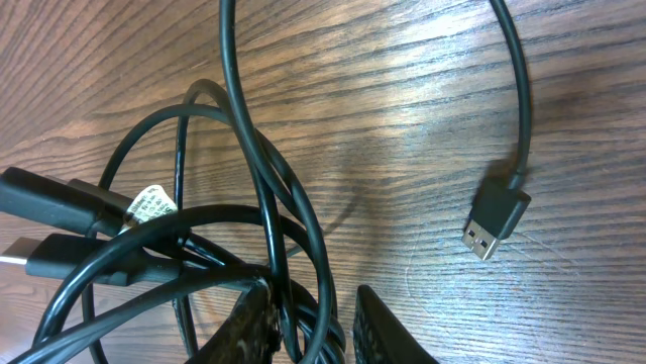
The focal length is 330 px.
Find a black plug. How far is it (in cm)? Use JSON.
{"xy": [501, 202], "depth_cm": 11.6}
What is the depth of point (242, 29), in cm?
15.2
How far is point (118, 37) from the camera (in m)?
0.19
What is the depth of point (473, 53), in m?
0.11
